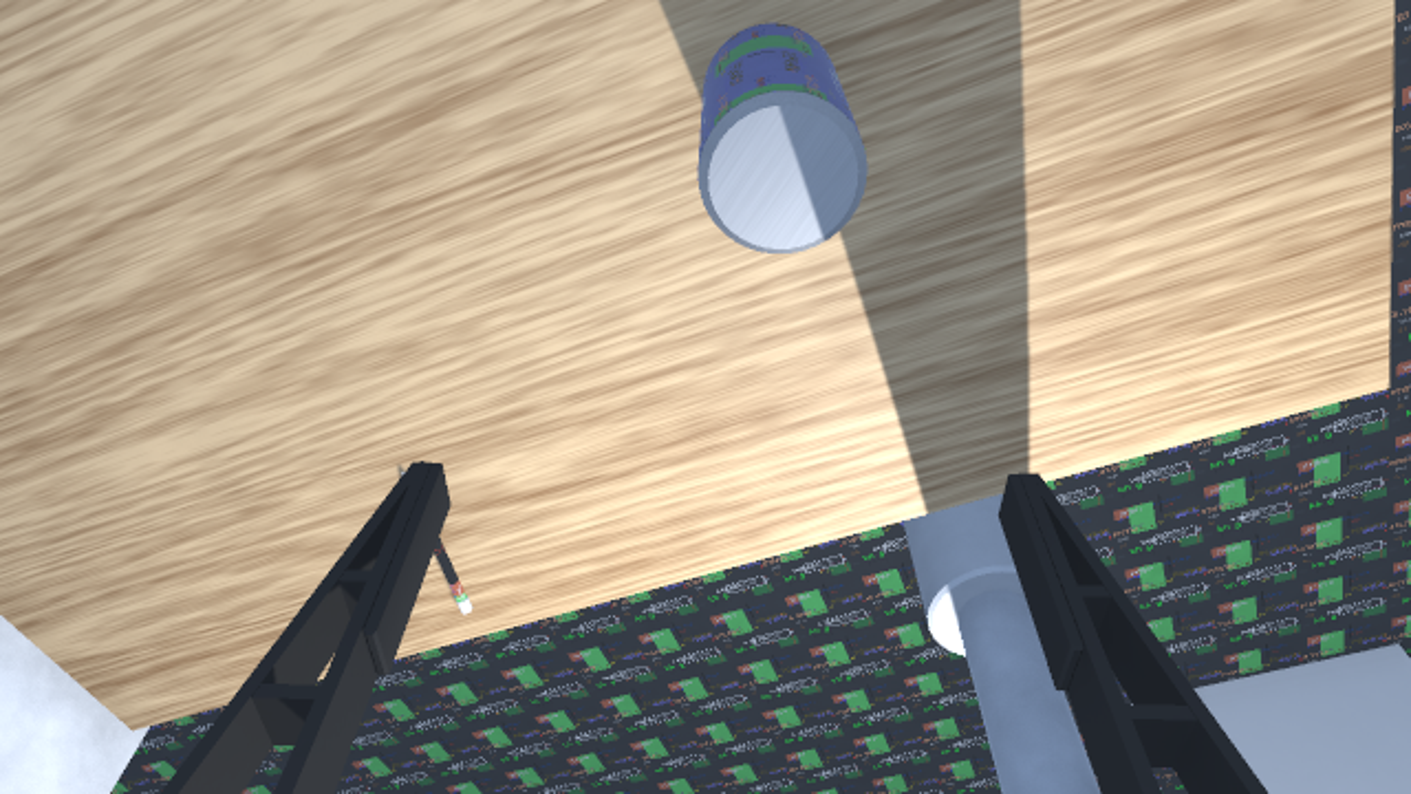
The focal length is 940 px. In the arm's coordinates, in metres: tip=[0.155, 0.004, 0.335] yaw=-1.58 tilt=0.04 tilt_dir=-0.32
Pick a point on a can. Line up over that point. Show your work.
Can: pixel (779, 142)
Spot straight below the gripper: (722, 9)
Error right in the image ~ 0.022 m
Error up in the image ~ -0.023 m
Image right, in the arm's axes = (cos(yaw), sin(yaw)) = (cos(-1.58), sin(-1.58)) = (-0.009, -1.000)
Image up, in the arm's axes = (-sin(yaw), cos(yaw)) = (1.000, -0.009)
Move = error right * image right + error up * image up = 0.022 * (-0.009, -1.000) + (-0.023) * (1.000, -0.009) = (-0.023, -0.022) m
New position = tip + move = (0.155, 0.004) + (-0.023, -0.022) = (0.132, -0.018) m
Length of the move = sqrt((-0.023)**2 + (-0.022)**2) = 0.032 m
Lined up already (within 0.02 m)? 0.032 >= 0.02, so no
